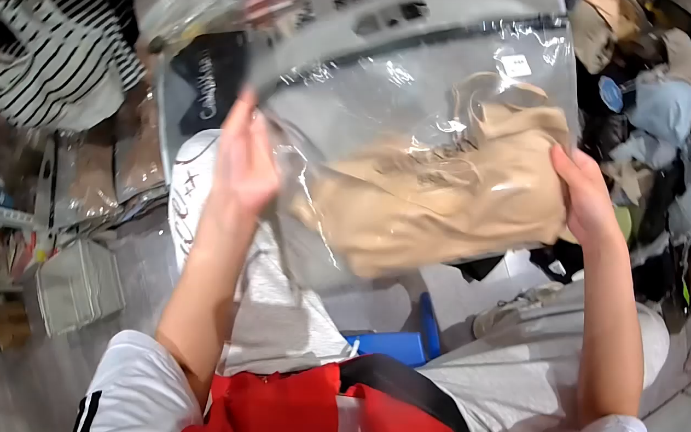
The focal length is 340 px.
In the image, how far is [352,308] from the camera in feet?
2.535

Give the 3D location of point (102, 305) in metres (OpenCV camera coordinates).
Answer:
(-0.689, 0.237, 0.736)

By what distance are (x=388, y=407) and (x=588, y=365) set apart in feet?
0.719

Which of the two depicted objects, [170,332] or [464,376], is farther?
[464,376]

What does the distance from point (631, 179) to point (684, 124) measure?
0.173 m

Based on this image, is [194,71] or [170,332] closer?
[170,332]

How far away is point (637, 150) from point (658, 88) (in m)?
0.143

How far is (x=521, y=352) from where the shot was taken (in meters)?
0.370

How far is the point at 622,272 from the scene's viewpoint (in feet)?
0.815

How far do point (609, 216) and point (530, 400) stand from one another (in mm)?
232

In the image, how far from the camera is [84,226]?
27.00 inches

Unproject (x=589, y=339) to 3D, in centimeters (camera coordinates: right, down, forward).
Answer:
(25.4, 13.2, 27.0)

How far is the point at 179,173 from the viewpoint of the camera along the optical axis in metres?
0.376

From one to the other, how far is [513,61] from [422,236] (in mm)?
188

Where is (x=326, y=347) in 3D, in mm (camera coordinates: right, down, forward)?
(-29, 179, 437)

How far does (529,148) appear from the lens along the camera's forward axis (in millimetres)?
263

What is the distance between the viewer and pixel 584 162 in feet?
0.883

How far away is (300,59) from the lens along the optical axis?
299 mm

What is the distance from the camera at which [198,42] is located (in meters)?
0.630

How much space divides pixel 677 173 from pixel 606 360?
0.503 meters
